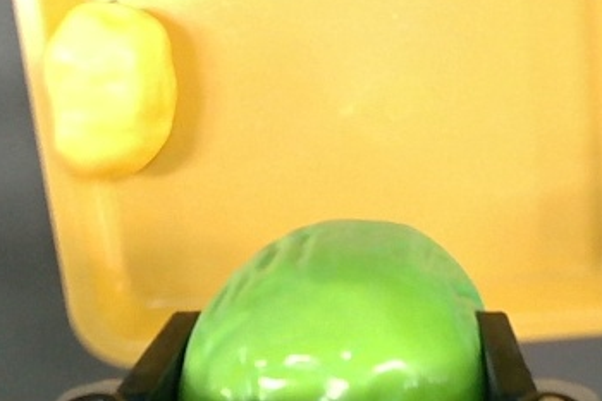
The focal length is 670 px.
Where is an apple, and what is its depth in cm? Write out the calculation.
Location: (332, 353)
Edges: (183, 373), (482, 373)
Size in pixels = 482 − 183 = 299 px
True size ≈ 5.8 cm
Distance from the camera = focal length × true size ÷ size in pixels = 670 × 5.8 ÷ 299 = 13.0 cm
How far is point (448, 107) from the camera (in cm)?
37.3
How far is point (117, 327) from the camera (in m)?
0.38
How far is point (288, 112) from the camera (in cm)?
37.6
